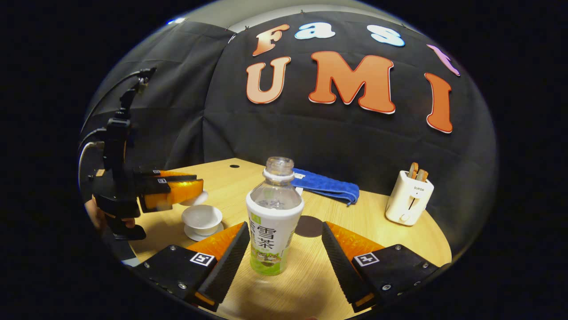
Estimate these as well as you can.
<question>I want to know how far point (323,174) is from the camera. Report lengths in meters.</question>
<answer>0.628 m</answer>
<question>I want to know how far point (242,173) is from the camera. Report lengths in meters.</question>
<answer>0.650 m</answer>
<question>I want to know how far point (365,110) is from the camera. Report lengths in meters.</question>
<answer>0.460 m</answer>
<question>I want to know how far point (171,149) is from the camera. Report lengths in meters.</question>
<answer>0.752 m</answer>
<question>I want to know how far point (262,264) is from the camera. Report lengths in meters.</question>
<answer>0.160 m</answer>
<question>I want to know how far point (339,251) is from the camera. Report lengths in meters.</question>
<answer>0.083 m</answer>
